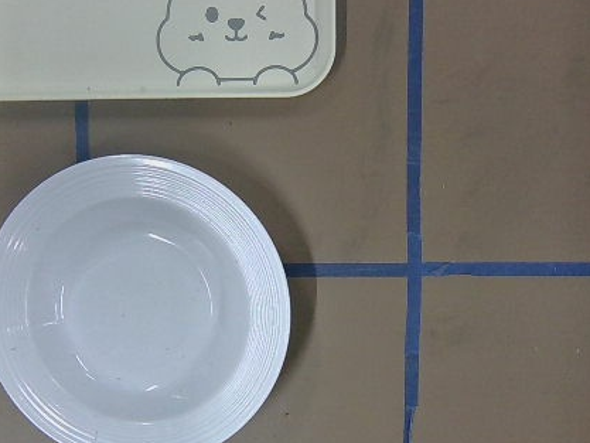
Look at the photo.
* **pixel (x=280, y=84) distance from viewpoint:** 478mm
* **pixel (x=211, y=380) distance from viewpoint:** 476mm
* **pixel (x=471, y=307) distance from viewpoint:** 474mm
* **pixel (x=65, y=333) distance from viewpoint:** 485mm
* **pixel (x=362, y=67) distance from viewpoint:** 474mm
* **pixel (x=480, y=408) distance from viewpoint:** 476mm
